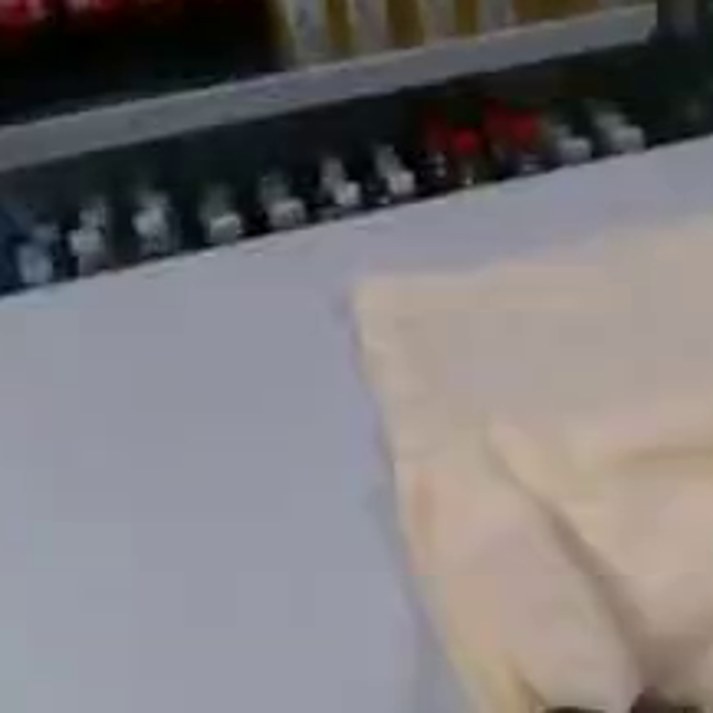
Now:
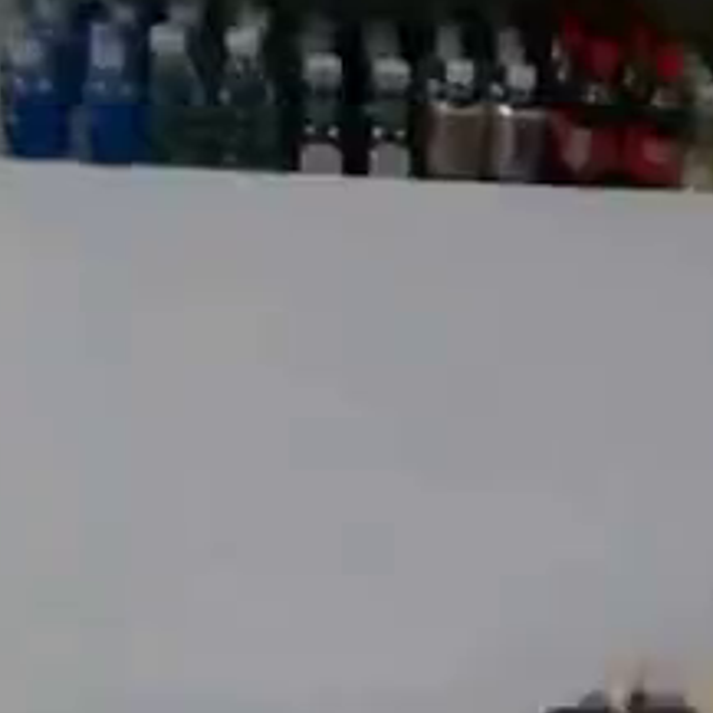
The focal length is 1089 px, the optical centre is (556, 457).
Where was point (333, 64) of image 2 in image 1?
[234, 219]
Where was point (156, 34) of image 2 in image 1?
[74, 240]
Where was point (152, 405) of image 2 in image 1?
[67, 435]
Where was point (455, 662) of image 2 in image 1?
[307, 519]
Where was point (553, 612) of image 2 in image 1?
[380, 474]
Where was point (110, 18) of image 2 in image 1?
[33, 240]
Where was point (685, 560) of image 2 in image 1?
[481, 418]
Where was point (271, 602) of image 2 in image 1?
[167, 521]
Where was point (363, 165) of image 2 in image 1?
hidden
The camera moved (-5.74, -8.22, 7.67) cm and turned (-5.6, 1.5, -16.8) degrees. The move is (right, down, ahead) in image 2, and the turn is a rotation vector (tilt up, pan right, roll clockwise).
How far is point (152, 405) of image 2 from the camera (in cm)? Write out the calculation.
Match in image 1: (67, 435)
Lens distortion: small
With the camera's turn undone = (67, 435) rotated by (5.6, -1.5, 16.8) degrees = (70, 180)
Shift in y = 180 - 405 = -225 px
Pixels from centre = 180 - 457 = -277 px
Depth = (focal length * move down - pixels from centre * move ahead) / shift = (1089 * (-8.22) - (-277) * 7.67) / (-225) = (-8951.58 - (-2124.59)) / (-225) = -6826.99 / (-225) = 30.3 cm
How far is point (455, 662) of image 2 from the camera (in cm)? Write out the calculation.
Match in image 1: (307, 519)
Lens distortion: small
With the camera's turn undone = (307, 519) rotated by (5.6, -1.5, 16.8) degrees = (285, 335)
Shift in y = 335 - 662 = -327 px
Pixels from centre = 335 - 457 = -122 px
Depth = (focal length * move down - pixels from centre * move ahead) / shift = (1089 * (-8.22) - (-122) * 7.67) / (-327) = (-8951.58 - (-935.74)) / (-327) = -8015.84 / (-327) = 24.5 cm
